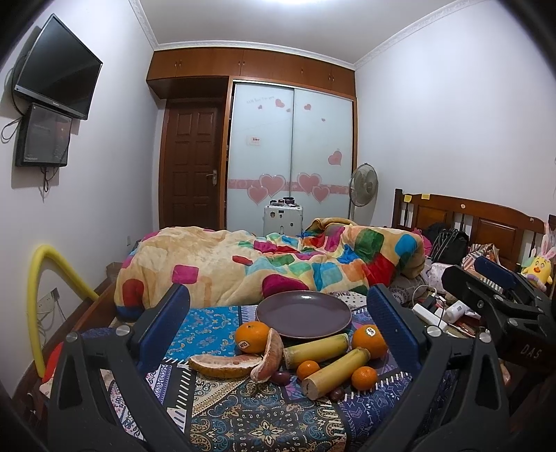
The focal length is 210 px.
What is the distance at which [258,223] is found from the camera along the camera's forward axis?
7.469 feet

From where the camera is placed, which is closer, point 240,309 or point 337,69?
point 240,309

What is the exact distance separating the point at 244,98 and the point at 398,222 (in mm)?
1995

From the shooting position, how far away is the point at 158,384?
0.198 metres

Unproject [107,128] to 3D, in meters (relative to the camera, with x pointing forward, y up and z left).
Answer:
(1.177, 0.773, 1.388)

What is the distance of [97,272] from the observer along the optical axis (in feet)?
3.831

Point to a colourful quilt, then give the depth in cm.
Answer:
(264,264), 71.7 cm

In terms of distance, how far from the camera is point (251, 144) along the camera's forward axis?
2.131m

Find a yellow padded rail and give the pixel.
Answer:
(34,290)

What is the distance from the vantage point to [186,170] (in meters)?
2.546

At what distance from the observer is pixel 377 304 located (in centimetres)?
9.8

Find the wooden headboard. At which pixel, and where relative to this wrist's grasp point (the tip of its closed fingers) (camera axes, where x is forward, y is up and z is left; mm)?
[462,219], offset (908, 67, -1237)

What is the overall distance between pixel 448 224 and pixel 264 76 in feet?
7.420

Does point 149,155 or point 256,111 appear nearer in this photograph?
point 256,111

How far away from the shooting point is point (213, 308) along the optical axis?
0.435 metres

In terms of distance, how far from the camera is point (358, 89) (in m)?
2.156

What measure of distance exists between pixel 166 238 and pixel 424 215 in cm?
170.4

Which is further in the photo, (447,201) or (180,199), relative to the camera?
(180,199)

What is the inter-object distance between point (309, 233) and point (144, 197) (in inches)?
80.61

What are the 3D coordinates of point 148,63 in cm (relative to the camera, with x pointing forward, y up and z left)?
(156.9, 184.1, 148.6)

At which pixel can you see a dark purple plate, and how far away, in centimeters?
(303, 315), 41.9 centimeters
